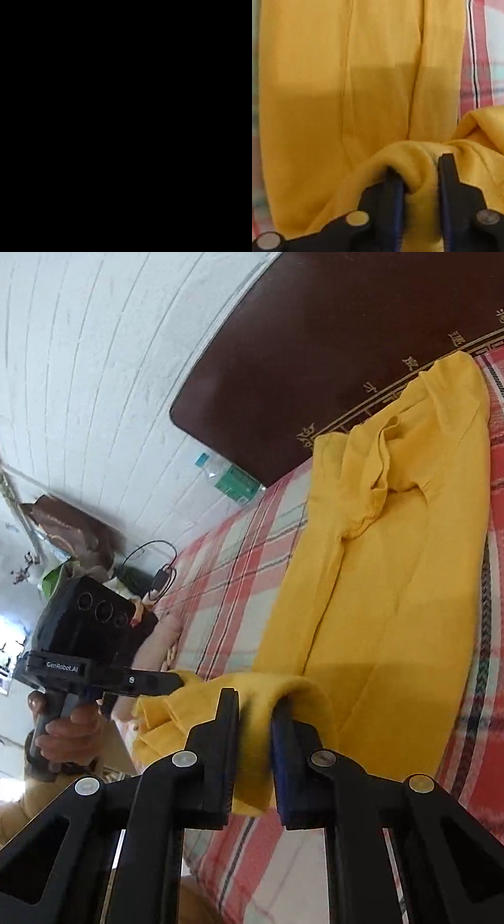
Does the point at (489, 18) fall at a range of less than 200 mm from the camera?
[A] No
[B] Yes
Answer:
A
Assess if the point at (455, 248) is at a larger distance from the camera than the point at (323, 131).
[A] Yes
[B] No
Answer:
B
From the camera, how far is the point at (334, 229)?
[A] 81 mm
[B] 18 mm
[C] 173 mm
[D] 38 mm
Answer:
A
